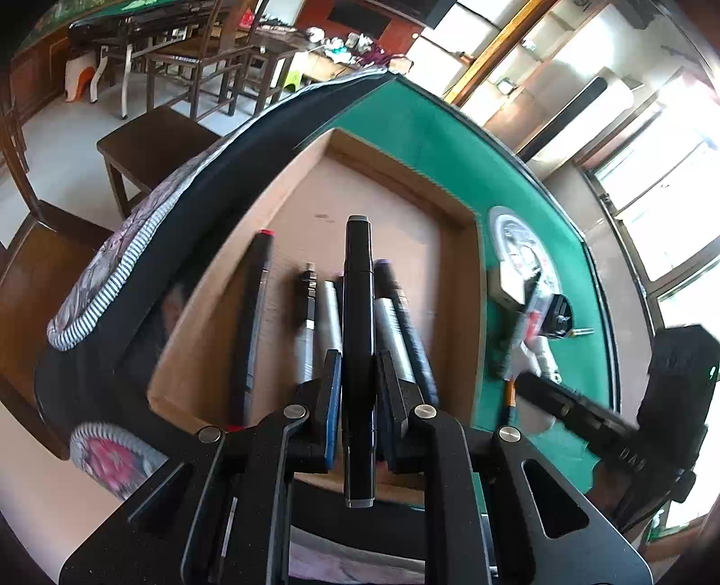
**Question:** Give the pixel coordinates of a silver pen. Write None for anything that's not in the picture.
**Answer:** (331, 315)

**Question:** Point to a purple-capped marker. Write None for anything that's not in the picture.
**Answer:** (401, 315)

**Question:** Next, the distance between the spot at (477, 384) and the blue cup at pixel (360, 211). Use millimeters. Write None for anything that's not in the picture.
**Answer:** None

**Question:** Where in the image do you see the cardboard tray, and how far from the camera (in millimeters)? Write None for anything that's not in the picture.
**Answer:** (452, 203), 291 mm

